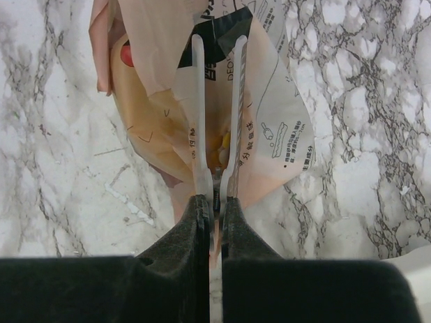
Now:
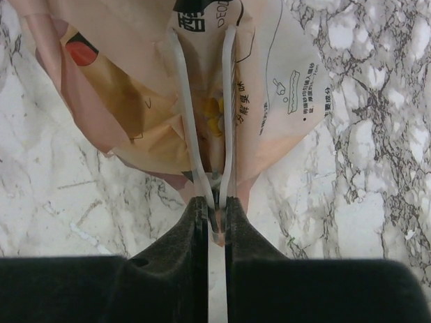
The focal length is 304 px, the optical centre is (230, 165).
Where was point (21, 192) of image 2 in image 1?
[65, 159]
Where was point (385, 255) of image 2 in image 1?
[381, 210]
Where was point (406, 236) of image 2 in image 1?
[402, 192]
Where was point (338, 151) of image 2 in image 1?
[334, 116]
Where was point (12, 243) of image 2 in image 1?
[59, 201]
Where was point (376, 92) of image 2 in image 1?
[369, 61]
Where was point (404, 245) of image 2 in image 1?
[399, 200]
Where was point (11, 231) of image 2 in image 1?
[59, 192]
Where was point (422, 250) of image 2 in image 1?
[417, 204]
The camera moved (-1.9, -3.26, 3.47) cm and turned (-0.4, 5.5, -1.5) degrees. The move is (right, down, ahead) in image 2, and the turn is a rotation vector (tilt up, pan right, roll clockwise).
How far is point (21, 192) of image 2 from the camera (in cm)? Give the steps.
Same point in image 1: (65, 159)
Lens distortion: small
With the camera's turn undone = (65, 159) rotated by (0.4, -5.5, 1.5) degrees = (25, 151)
Shift in y = 151 - 192 = -41 px
Pixels from centre = 151 - 165 = -14 px
Depth = (focal length × move down - pixels from centre × move ahead) / shift = (304 × (-3.26) - (-14) × 3.47) / (-41) = (-991.04 - (-48.58)) / (-41) = -942.46 / (-41) = 23.0 cm
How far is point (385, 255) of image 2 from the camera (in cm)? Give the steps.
Same point in image 1: (381, 210)
Lens distortion: small
With the camera's turn undone = (381, 210) rotated by (0.4, -5.5, 1.5) degrees = (345, 209)
Shift in y = 209 - 255 = -46 px
Pixels from centre = 209 - 165 = 44 px
Depth = (focal length × move down - pixels from centre × move ahead) / shift = (304 × (-3.26) - 44 × 3.47) / (-46) = (-991.04 - 152.68) / (-46) = -1143.72 / (-46) = 24.9 cm
